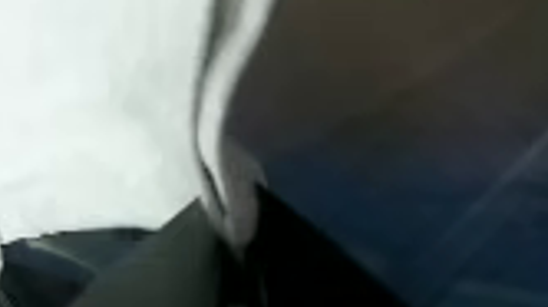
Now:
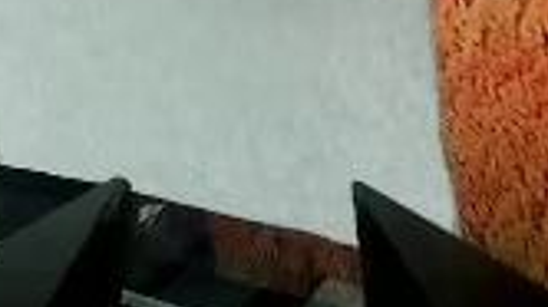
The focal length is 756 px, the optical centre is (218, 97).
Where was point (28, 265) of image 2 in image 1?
on the gripper
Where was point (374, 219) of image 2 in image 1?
on the gripper
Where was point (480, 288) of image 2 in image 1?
on the gripper
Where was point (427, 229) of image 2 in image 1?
on the gripper
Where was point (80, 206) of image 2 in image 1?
on the gripper
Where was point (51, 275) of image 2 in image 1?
on the gripper
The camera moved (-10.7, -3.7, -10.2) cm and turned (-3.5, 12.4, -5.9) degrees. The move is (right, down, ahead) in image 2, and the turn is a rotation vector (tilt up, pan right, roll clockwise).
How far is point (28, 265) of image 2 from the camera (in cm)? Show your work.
In image 1: it moves with the camera, so can't triangulate
Depth: about 14.0 cm
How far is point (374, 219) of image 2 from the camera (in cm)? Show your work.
In image 1: it moves with the camera, so can't triangulate
Depth: about 17.0 cm
